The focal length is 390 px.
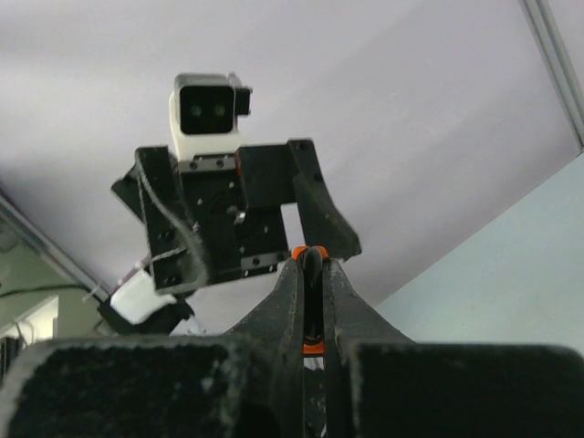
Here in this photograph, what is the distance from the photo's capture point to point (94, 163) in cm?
72.7

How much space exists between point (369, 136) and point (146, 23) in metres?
0.445

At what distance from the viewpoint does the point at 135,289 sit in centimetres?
51.7

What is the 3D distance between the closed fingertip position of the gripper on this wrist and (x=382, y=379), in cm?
11.7

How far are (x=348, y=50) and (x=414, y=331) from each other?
53.2 centimetres

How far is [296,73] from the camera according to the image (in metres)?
0.730

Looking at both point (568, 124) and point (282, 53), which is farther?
point (568, 124)

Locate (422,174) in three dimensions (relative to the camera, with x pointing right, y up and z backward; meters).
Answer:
(0.281, 0.095, -0.823)

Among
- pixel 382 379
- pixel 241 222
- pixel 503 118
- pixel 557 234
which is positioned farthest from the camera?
pixel 503 118

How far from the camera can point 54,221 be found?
29.41 inches

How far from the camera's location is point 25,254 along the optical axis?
2.436ft

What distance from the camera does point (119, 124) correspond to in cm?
71.3

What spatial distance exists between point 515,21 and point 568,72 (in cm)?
15.6

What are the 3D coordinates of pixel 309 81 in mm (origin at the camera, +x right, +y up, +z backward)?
(35, 258, -737)

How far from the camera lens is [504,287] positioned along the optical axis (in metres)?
0.639

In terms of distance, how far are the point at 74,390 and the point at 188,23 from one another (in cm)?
75.2

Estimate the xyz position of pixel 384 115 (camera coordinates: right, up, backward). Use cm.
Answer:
(18.6, 20.7, -77.6)

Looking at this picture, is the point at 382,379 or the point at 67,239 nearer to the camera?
the point at 382,379

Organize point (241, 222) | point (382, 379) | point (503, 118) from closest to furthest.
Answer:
point (382, 379)
point (241, 222)
point (503, 118)

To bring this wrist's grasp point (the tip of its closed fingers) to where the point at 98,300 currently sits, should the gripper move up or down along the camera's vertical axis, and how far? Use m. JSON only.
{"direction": "down", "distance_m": 0.141}

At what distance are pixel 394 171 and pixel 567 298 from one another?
0.391 meters

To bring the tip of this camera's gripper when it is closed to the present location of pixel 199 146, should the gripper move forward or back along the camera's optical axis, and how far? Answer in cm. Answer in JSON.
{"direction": "forward", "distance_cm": 15.8}

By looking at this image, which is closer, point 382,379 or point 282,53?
point 382,379

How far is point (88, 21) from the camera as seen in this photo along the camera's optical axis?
2.163 ft

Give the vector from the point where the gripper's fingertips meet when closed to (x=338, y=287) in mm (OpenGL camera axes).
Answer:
(4, -1, 41)

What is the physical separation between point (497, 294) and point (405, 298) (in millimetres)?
186

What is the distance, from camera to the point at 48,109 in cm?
69.1
